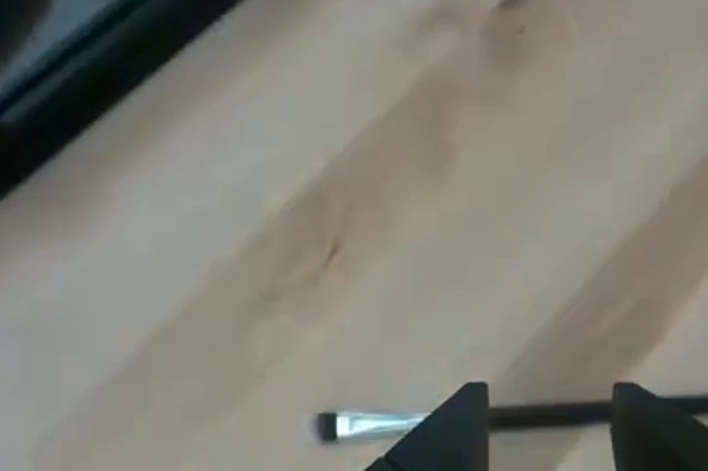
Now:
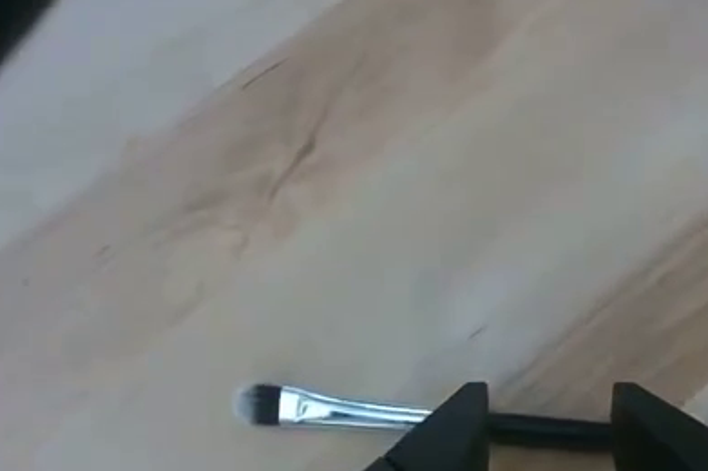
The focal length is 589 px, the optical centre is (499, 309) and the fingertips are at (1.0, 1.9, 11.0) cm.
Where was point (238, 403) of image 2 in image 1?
[308, 427]
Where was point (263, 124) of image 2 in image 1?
[303, 238]
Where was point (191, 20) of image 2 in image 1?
[245, 174]
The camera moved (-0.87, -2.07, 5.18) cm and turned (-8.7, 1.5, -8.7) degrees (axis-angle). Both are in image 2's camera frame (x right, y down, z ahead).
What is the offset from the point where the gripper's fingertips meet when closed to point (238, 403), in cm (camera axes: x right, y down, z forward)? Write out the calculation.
In image 1: (308, 427)
Lens distortion: small
With the camera's turn undone = (308, 427) rotated by (8.7, -1.5, 8.7) degrees = (285, 306)
Parallax in y = 306 - 403 = -97 px
Pixels from centre = 306 - 309 = -3 px
Depth = (focal length * move down - pixels from centre * move ahead) / parallax = (589 * (-2.07) - (-3) * 5.18) / (-97) = (-1219.23 - (-15.54)) / (-97) = -1203.69 / (-97) = 12.4 cm
Right of the camera = (x - centre x) * depth / focal length = (238 - 499) * 12.4 / 589 = -5.5 cm
Down from the camera = (y - centre y) * depth / focal length = (403 - 309) * 12.4 / 589 = 2.0 cm
From the fingertips = (right, down, depth) - fingertips = (-5.5, 2.0, 12.4) - (1.0, 1.9, 11.0) = (-6.5, 0.1, 1.4) cm
Is that point where the fingertips would close? no
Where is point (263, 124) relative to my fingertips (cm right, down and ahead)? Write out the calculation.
In image 1: (303, 238)
Lens distortion: small
With the camera's turn undone = (303, 238) rotated by (8.7, -1.5, 8.7) degrees = (299, 112)
Parallax in x = 299 - 263 = 36 px
Pixels from centre = 299 - 499 = -200 px
Depth = (focal length * move right - pixels from centre * move ahead) / parallax = (589 * (-0.87) - (-200) * 5.18) / 36 = (-512.43 - (-1036)) / 36 = 523.57 / 36 = 14.5 cm
Right of the camera = (x - centre x) * depth / focal length = (263 - 499) * 14.5 / 589 = -5.8 cm
Down from the camera = (y - centre y) * depth / focal length = (124 - 309) * 14.5 / 589 = -4.6 cm
From the fingertips = (right, down, depth) - fingertips = (-5.8, -4.6, 14.5) - (1.0, 1.9, 11.0) = (-6.8, -6.5, 3.5) cm
Is that point where the fingertips would close? no
